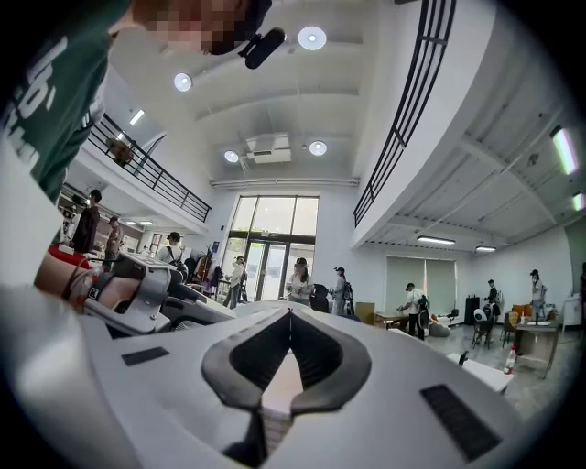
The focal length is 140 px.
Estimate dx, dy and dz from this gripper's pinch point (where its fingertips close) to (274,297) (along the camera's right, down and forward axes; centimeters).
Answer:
(-61.0, 184.9, 431.0)

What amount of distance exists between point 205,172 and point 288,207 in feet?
12.55

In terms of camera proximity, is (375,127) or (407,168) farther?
(375,127)

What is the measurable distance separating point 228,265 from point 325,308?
4.38 metres

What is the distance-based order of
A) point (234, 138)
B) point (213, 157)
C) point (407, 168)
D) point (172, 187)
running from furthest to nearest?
point (213, 157) → point (234, 138) → point (172, 187) → point (407, 168)

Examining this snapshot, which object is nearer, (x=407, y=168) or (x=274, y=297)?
(x=407, y=168)

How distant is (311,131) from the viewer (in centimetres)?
377.6

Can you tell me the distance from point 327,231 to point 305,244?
865 millimetres

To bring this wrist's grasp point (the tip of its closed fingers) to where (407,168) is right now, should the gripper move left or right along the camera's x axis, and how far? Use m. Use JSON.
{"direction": "right", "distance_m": 1.401}

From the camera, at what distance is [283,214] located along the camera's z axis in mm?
5173

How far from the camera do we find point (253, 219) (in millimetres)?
5257

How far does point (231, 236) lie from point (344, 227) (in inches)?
165.75

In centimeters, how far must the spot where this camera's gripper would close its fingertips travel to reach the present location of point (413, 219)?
324.2

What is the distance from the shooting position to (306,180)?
4.68m

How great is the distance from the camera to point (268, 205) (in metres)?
5.38

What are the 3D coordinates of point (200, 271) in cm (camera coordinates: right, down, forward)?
(-317.0, 106.5, 416.4)

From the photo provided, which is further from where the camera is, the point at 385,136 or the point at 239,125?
the point at 239,125

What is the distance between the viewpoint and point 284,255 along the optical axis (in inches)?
187.54

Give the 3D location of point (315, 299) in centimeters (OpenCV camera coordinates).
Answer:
(29.4, 75.7, 169.5)

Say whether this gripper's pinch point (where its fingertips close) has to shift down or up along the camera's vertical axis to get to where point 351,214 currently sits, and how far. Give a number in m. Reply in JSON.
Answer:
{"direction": "up", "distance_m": 0.925}

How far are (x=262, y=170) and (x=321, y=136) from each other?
267.0 cm

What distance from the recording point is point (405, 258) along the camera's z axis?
147.10 inches

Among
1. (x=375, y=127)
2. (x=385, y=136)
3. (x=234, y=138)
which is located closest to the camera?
(x=385, y=136)

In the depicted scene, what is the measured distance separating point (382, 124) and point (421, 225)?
2370mm

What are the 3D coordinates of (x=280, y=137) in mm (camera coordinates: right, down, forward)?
(-363, -3100, 3604)

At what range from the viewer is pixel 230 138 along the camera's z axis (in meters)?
4.26

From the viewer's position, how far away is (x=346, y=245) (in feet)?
13.73
